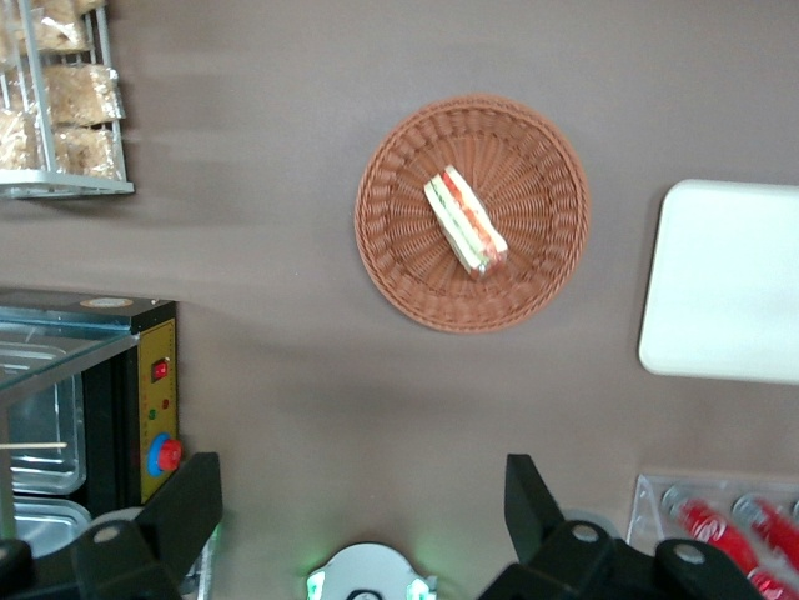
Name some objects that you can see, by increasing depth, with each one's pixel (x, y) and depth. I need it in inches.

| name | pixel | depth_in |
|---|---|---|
| grey wire rack | [45, 181] | 19.8 |
| wrapped sandwich | [461, 215] | 22.3 |
| wrapped bread | [59, 28] | 22.4 |
| black toaster oven | [89, 383] | 22.5 |
| clear plastic bin | [54, 414] | 23.1 |
| wrapped bread | [79, 94] | 23.3 |
| wrapped bread | [85, 151] | 23.8 |
| clear plastic bin | [48, 525] | 24.0 |
| brown wicker basket | [529, 179] | 24.9 |
| white cutting board | [723, 301] | 26.4 |
| red soda can | [777, 530] | 26.8 |
| red soda can | [703, 523] | 26.9 |
| clear plastic bin | [649, 525] | 28.8 |

